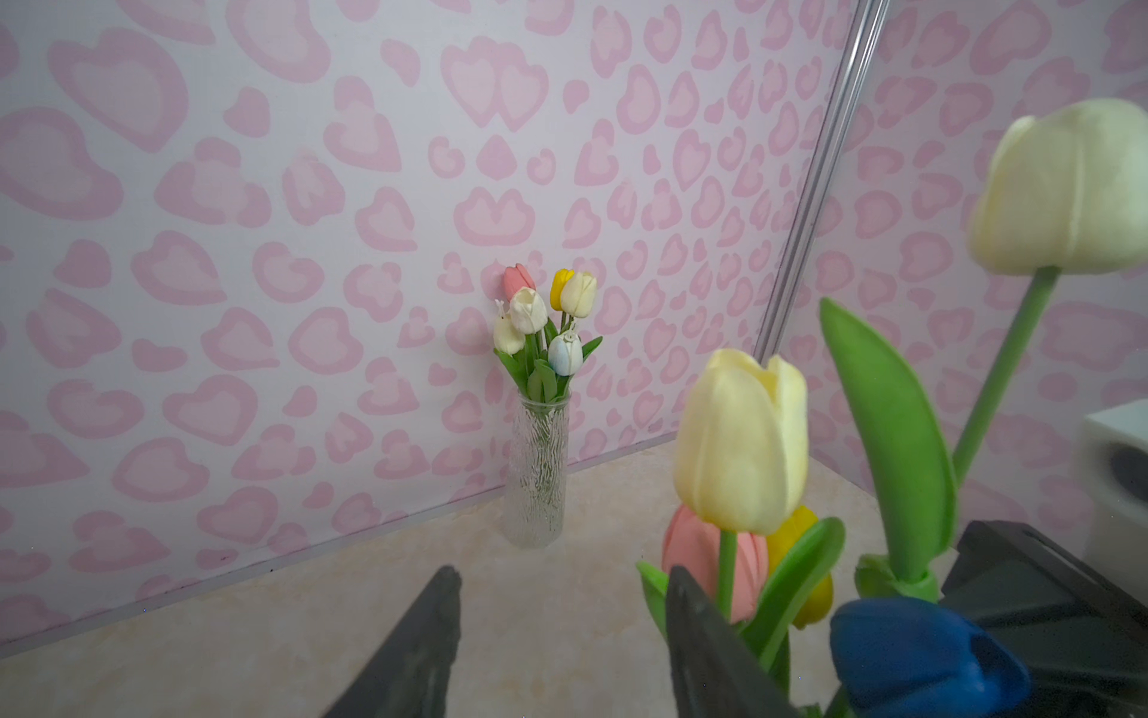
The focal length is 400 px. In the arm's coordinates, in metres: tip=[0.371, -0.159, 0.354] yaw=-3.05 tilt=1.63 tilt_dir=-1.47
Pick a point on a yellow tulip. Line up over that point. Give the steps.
Yellow tulip: at (743, 435)
Where the gripper would land: below the picture
Gap right in the picture ≈ 0.041 m
Gap up in the picture ≈ 0.013 m
Picture right, in the arm's axes = (cos(yaw), sin(yaw)) = (cos(-3.05), sin(-3.05)) = (-0.996, -0.091)
Picture up, in the arm's axes = (-sin(yaw), cos(yaw)) = (0.091, -0.996)
Move = gap right × picture right + gap up × picture up = 0.041 × (-0.996, -0.091) + 0.013 × (0.091, -0.996) = (-0.040, -0.017) m
Target = tip + move = (0.371, -0.159) + (-0.040, -0.017) = (0.331, -0.176) m
Length of the move = √((-0.040)² + (-0.017)²) = 0.043 m
Lined up before the move (within 0.02 m)? 0.043 ≥ 0.02, so no
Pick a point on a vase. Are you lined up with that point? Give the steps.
Vase: at (532, 502)
Where the gripper would land: below the picture
Gap right in the picture ≈ -0.003 m
Gap up in the picture ≈ 0.331 m
Picture right, in the arm's axes = (cos(yaw), sin(yaw)) = (cos(-3.05), sin(-3.05)) = (-0.996, -0.091)
Picture up, in the arm's axes = (-sin(yaw), cos(yaw)) = (0.091, -0.996)
Move = gap right × picture right + gap up × picture up = -0.003 × (-0.996, -0.091) + 0.331 × (0.091, -0.996) = (0.033, -0.329) m
Target = tip + move = (0.371, -0.159) + (0.033, -0.329) = (0.404, -0.488) m
Length of the move = √(0.033² + (-0.329)²) = 0.331 m
Lined up (within 0.02 m)? 0.331 ≥ 0.02, so no
